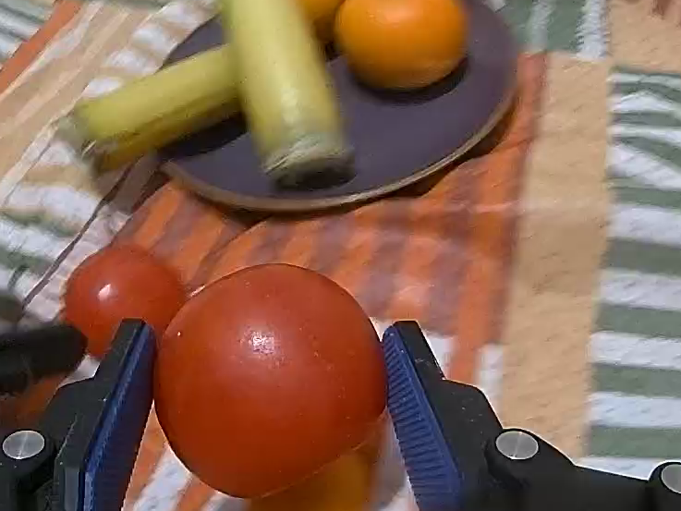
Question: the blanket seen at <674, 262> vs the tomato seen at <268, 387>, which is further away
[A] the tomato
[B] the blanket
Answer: [B]

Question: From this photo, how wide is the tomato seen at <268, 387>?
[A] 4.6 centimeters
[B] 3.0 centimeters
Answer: [A]

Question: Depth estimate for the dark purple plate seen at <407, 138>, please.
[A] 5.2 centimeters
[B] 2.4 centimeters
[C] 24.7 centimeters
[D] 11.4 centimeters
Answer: [C]

